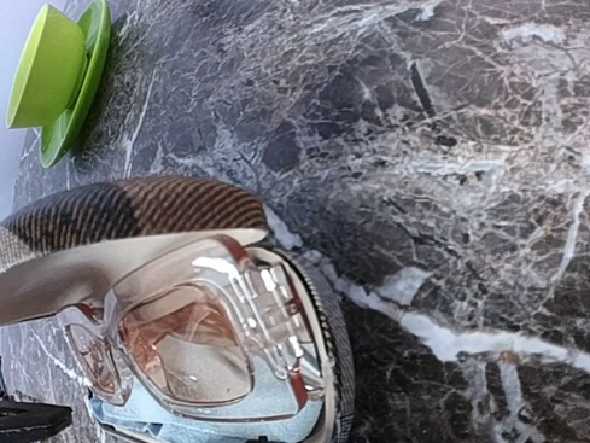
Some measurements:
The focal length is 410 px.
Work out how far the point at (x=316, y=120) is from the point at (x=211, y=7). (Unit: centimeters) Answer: I'd say 10.5cm.
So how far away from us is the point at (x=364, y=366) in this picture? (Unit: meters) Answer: It's about 0.098m away.
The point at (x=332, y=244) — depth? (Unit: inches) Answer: 4.3in from the camera.
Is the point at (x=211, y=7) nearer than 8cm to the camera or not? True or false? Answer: false
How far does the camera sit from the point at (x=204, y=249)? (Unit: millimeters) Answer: 90mm from the camera.
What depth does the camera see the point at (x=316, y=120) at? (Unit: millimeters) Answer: Close to 121mm.
